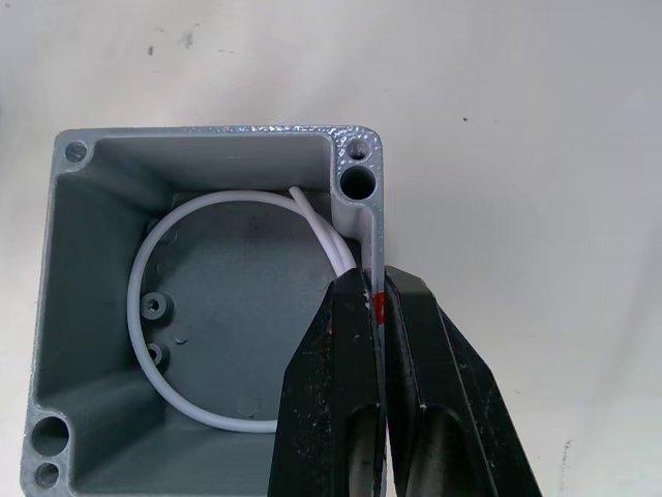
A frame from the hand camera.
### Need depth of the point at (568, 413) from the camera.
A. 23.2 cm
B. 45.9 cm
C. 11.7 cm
C. 11.7 cm

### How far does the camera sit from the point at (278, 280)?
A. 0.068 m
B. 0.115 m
B. 0.115 m

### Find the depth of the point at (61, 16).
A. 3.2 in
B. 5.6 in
B. 5.6 in

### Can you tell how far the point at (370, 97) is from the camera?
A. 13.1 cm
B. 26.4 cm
A. 13.1 cm

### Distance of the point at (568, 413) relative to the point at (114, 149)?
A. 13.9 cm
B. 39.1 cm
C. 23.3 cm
A. 13.9 cm

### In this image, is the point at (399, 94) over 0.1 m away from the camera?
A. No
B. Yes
B. Yes

